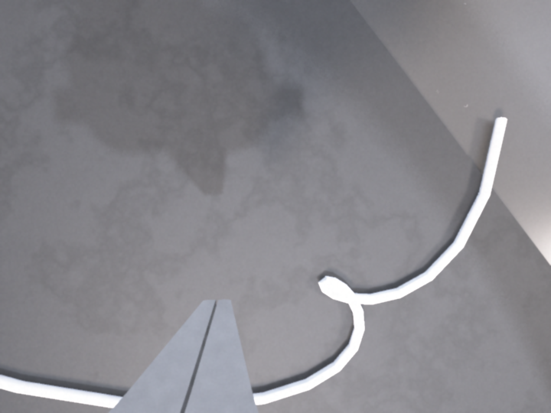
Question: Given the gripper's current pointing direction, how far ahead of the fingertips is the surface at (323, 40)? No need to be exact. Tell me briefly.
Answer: Looks like 10 cm.

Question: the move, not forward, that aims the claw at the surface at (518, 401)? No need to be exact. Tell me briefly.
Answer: 17 cm to the right and 10 cm down.

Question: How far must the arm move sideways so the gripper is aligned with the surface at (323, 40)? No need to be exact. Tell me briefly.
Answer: From here, 5 cm to the right.

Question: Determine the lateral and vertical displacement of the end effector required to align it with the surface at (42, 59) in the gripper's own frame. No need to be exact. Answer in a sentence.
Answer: Translate 11 cm to the left and 11 cm up.

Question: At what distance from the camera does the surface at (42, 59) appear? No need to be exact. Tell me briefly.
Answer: Around 18 cm.

